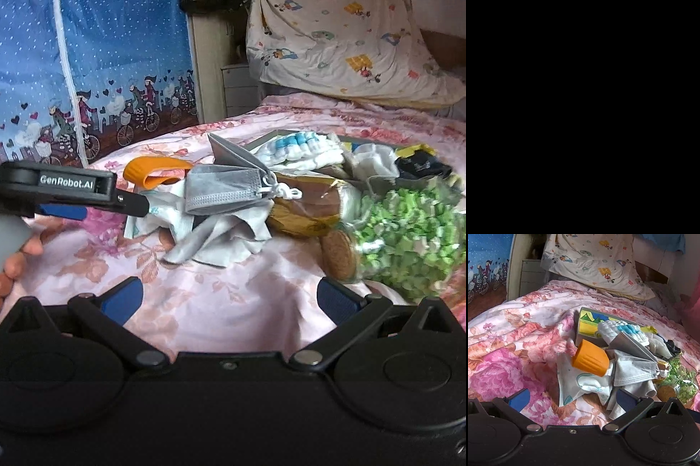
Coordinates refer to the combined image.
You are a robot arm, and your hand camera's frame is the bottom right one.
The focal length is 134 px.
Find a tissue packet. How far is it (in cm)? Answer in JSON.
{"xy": [580, 385], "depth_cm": 18.1}
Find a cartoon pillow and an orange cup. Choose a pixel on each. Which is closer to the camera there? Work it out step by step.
Cartoon pillow: at (595, 261), depth ≈ 101.7 cm
Orange cup: at (590, 359), depth ≈ 16.4 cm
Depths: 16.4 < 101.7
Closer to the camera: orange cup
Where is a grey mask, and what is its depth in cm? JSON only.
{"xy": [634, 371], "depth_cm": 19.4}
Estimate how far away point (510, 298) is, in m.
1.322
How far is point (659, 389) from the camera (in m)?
0.248
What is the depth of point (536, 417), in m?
0.164
